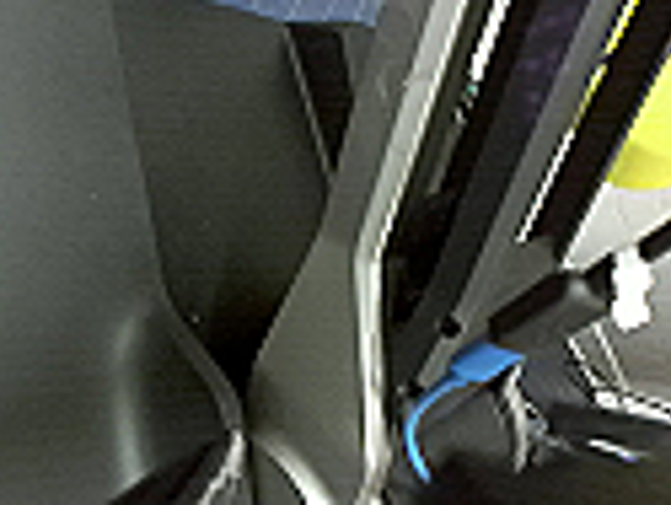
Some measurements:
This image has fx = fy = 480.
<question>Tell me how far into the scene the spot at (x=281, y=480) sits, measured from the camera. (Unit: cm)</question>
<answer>21.4 centimeters.</answer>
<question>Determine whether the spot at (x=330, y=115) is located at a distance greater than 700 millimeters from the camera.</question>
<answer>No.</answer>
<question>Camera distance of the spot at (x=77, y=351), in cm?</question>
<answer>20.8 centimeters.</answer>
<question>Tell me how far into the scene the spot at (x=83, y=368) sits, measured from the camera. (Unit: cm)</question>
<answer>20.8 centimeters.</answer>
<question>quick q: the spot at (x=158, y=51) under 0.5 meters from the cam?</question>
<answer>Yes.</answer>
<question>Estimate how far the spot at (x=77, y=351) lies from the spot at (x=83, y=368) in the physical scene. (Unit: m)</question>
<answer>0.008 meters.</answer>
